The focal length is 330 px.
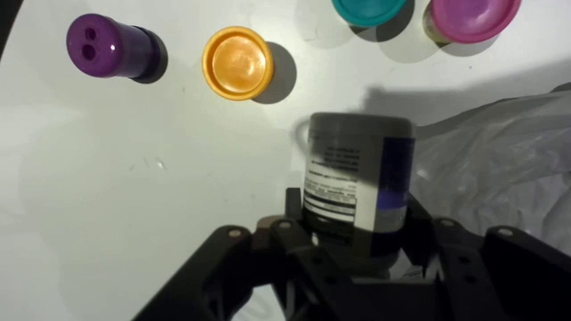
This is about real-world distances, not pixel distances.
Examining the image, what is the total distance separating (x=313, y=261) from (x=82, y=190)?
1.090 feet

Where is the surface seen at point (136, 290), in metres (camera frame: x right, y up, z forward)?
(-0.166, -0.142, 0.362)

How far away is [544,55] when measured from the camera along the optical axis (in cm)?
24.7

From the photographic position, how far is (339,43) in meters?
0.268

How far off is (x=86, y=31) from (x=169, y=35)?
6.8cm

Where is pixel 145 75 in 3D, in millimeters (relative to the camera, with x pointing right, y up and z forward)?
(-126, 78, 292)

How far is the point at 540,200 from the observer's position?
26.3 centimetres

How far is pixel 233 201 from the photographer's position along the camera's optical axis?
31.8cm

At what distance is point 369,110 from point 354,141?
16.3 centimetres

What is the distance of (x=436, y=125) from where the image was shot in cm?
27.2

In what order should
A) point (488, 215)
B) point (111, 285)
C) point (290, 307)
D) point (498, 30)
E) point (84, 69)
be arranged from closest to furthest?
point (290, 307)
point (498, 30)
point (84, 69)
point (488, 215)
point (111, 285)

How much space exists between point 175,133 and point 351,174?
228 millimetres

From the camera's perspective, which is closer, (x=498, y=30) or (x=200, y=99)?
(x=498, y=30)

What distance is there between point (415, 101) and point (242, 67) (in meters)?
0.144

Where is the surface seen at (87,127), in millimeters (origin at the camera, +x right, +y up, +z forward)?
(-197, 35, 324)

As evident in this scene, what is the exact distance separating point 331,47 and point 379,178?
0.177 meters

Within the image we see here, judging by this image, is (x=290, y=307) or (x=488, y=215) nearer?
(x=290, y=307)

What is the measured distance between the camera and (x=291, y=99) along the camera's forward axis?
0.937ft

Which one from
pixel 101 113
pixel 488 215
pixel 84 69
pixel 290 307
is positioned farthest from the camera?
pixel 101 113

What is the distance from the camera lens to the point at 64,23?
0.301m

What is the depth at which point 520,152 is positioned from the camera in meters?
0.266

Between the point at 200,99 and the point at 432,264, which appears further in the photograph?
the point at 200,99

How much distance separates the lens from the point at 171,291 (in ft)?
0.293
